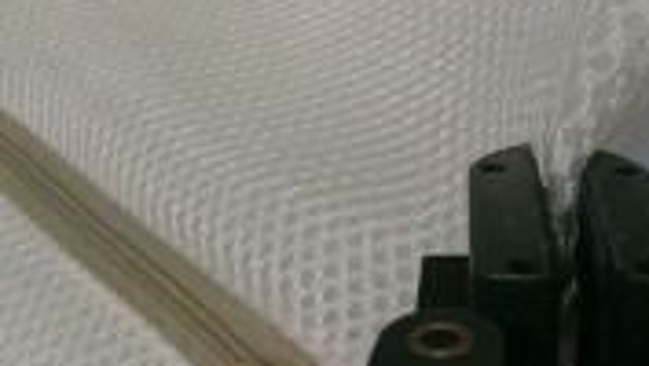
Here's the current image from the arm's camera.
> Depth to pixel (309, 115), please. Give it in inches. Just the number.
7.2
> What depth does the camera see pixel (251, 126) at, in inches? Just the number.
7.3
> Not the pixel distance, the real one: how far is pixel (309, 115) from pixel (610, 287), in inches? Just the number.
4.5
